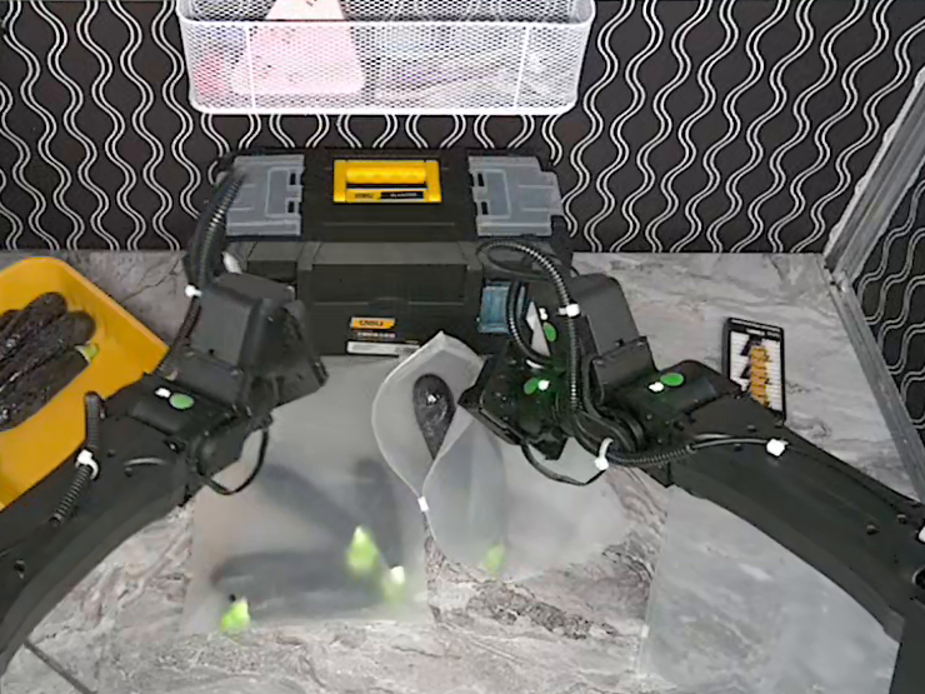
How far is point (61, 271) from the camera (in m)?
1.129
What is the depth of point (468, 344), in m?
0.910
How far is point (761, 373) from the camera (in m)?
1.089
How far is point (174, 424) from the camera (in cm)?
60.9
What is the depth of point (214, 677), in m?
0.886
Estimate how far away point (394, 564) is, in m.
0.930
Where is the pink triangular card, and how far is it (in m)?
(305, 46), 0.883 m
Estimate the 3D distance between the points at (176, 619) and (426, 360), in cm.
35.0
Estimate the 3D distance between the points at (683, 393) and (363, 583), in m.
0.400
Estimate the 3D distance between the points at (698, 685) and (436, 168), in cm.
60.6
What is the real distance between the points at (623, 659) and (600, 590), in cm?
7.1
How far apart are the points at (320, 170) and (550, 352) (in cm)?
46.1
